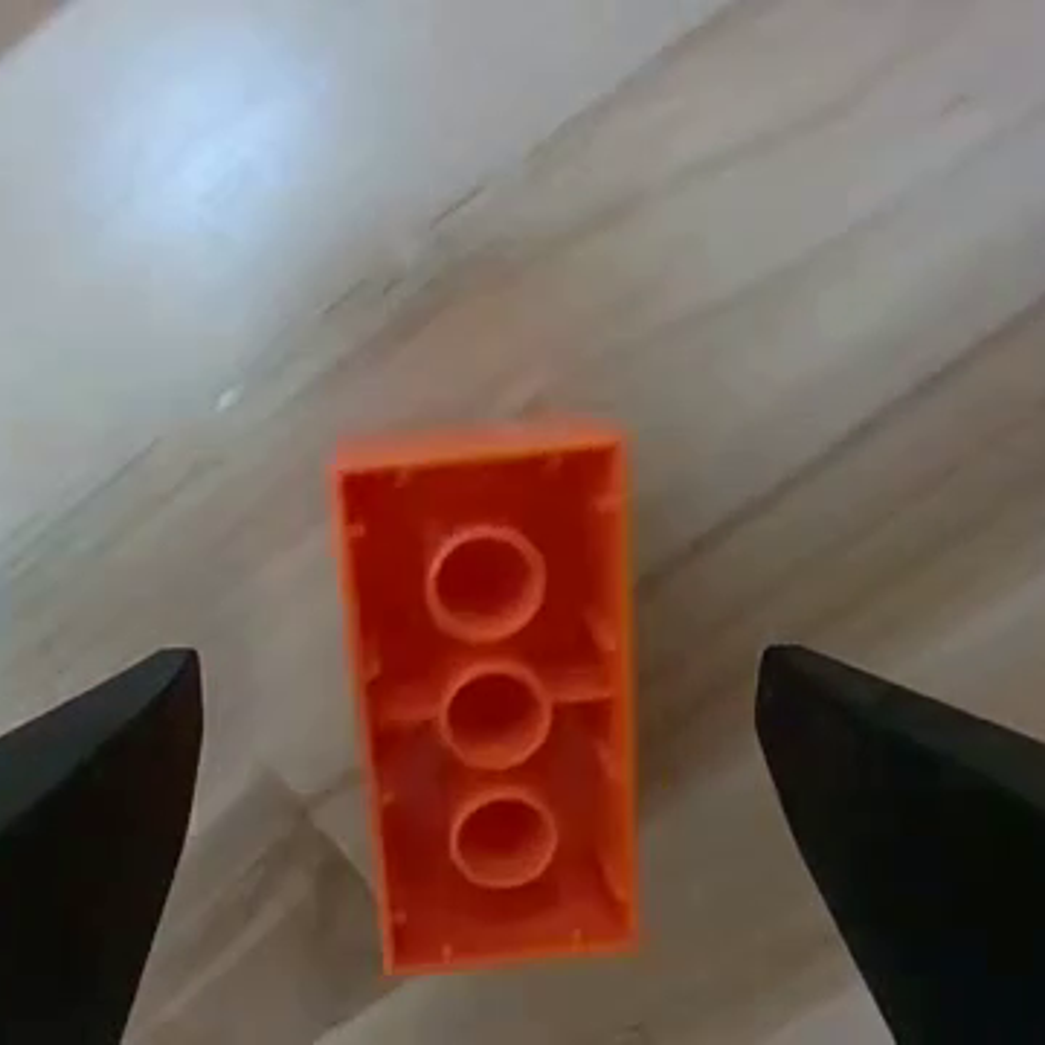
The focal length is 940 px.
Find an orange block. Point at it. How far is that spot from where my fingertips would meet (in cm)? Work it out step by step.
Where the fingertips would meet: at (479, 696), depth: about 11.0 cm
Orange block: at (483, 512), depth: about 10.6 cm
Forward = object depth - fingertip depth = 10.6 - 11.0 = -0.4 cm
Right of the fingertips: about 0.0 cm
Down from the fingertips: about -2.1 cm
Distance = sqrt(forward^2 + right^2 + down^2) = sqrt((-0.4)^2 + 0.0^2 + (-2.1)^2) = 2.1 cm
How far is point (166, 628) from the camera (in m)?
0.127
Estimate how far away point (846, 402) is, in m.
0.124
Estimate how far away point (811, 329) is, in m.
0.121
